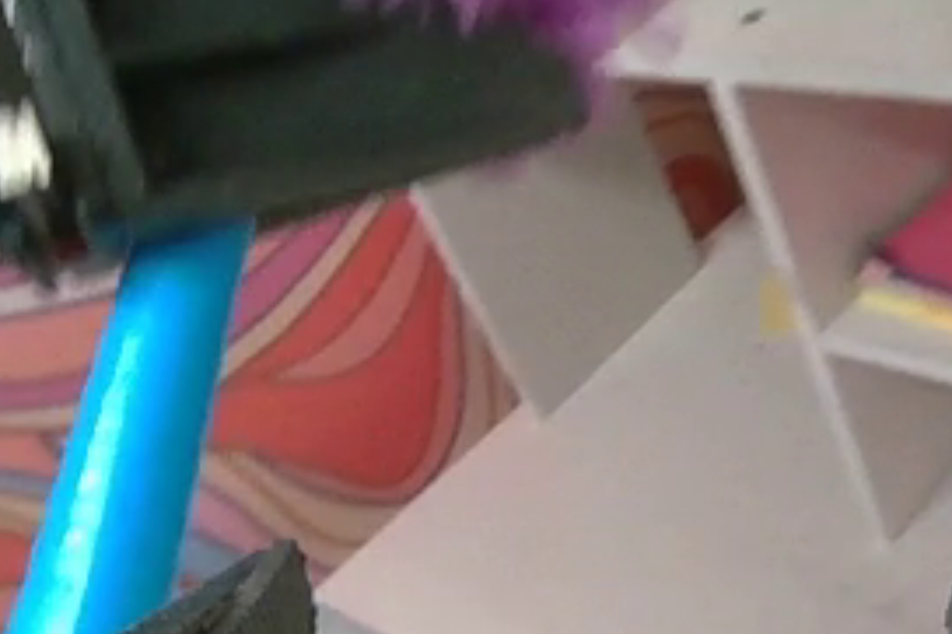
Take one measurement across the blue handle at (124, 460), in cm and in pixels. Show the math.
Physical span ≈ 2.0 cm
Endpoints: (67, 442), (193, 482)
Apparent span = √((193 - 67)² + (482 - 442)²) = 132 px
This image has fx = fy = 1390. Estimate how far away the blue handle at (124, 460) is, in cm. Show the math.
Depth = focal length · physical span / apparent span = 1390 · 2.0 / 132 = 21.1 cm
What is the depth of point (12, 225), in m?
0.199
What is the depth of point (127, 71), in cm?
20.3
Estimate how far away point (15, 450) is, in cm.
68.9
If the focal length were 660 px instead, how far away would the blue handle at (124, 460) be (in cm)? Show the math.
Depth = focal length · physical span / apparent span = 660 · 2.0 / 132 = 10.0 cm
